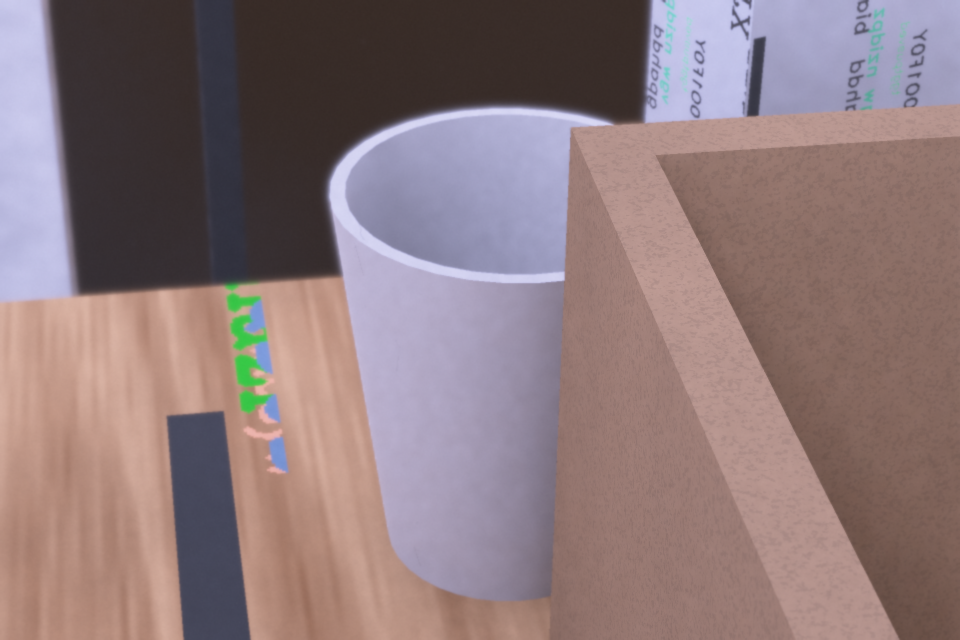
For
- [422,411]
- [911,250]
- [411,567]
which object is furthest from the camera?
[411,567]

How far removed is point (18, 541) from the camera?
43.0 cm

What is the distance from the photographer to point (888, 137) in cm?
32.8

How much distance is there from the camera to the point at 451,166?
423 millimetres

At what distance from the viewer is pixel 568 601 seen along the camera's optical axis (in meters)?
0.362

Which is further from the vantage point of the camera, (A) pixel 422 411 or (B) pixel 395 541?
(B) pixel 395 541

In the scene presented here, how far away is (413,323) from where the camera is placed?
37.7cm

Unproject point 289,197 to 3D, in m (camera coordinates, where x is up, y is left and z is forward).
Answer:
(0.134, 0.209, 2.273)

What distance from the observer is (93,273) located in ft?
6.981

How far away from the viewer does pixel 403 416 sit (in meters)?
0.395

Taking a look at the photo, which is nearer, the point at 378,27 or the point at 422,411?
the point at 422,411

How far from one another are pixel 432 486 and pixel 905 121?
0.400 ft

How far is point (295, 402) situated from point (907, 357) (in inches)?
6.70

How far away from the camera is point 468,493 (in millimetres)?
399

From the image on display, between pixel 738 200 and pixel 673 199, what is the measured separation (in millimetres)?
23

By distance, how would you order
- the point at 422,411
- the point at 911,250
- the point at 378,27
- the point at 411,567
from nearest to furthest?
the point at 911,250 → the point at 422,411 → the point at 411,567 → the point at 378,27

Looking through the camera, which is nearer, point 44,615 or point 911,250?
point 911,250

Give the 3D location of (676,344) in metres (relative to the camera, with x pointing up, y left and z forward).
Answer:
(-0.003, -0.026, 0.275)

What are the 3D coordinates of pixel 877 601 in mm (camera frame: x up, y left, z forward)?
(-31, -44, 230)

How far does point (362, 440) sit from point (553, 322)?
103 mm

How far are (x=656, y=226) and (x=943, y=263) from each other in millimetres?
64

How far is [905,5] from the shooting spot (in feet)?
1.454
